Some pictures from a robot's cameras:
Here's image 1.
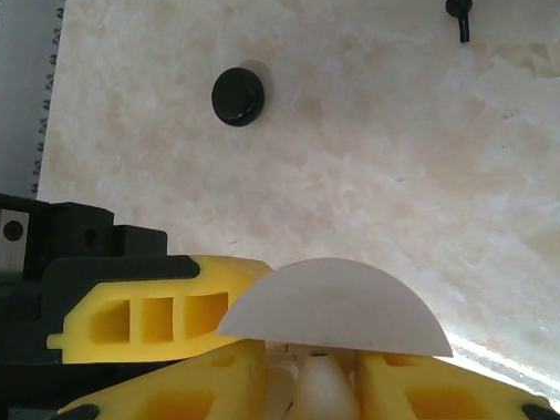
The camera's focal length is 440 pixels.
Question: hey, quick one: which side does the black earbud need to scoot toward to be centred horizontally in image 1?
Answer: left

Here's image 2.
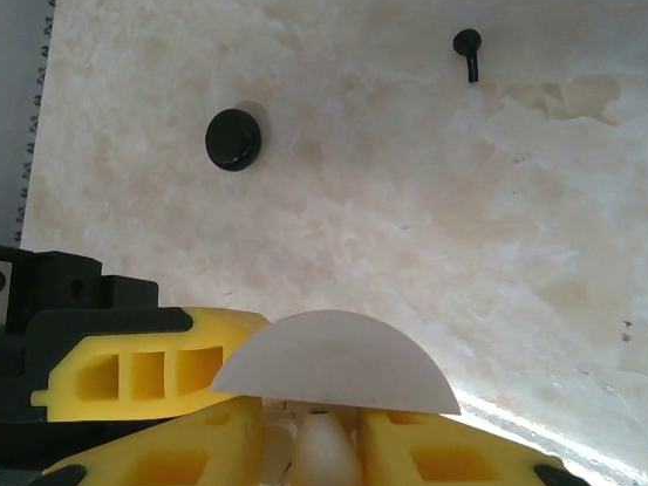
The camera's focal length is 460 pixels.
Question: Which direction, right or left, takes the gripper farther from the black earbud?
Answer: left

